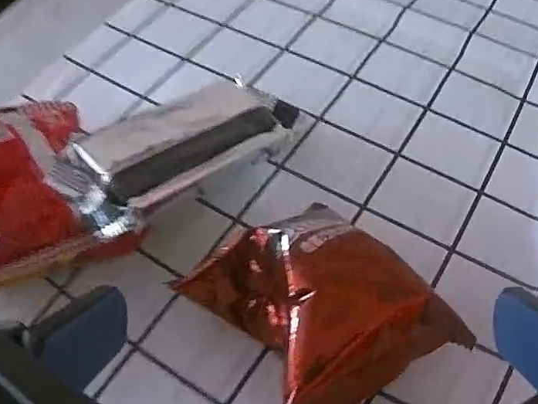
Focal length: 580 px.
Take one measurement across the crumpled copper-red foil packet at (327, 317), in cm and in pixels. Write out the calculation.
Physical span ≈ 7.5 cm
Endpoints: (252, 227), (385, 386)
Apparent span = √((385 - 252)² + (386 - 227)²) = 207 px
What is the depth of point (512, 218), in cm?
27.1
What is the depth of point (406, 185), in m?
0.284
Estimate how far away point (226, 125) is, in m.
0.267
